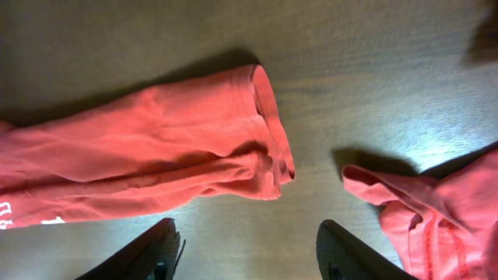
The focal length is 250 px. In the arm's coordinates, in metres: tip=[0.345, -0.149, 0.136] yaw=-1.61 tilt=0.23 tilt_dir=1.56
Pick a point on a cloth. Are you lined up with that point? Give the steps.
Cloth: at (184, 142)
Where the gripper would land: (285, 111)
Error right in the picture ~ -0.096 m
Error up in the picture ~ -0.037 m
Picture right, in the arm's axes = (cos(yaw), sin(yaw)) = (cos(-1.61), sin(-1.61)) = (-0.039, -0.999)
Picture up, in the arm's axes = (-sin(yaw), cos(yaw)) = (0.999, -0.039)
Move = error right * picture right + error up * picture up = -0.096 * (-0.039, -0.999) + (-0.037) * (0.999, -0.039) = (-0.033, 0.097) m
Target = tip + move = (0.345, -0.149) + (-0.033, 0.097) = (0.312, -0.052) m
Distance to move = sqrt((-0.033)**2 + 0.097**2) = 0.102 m
Lined up (within 0.02 m)? 0.102 >= 0.02, so no
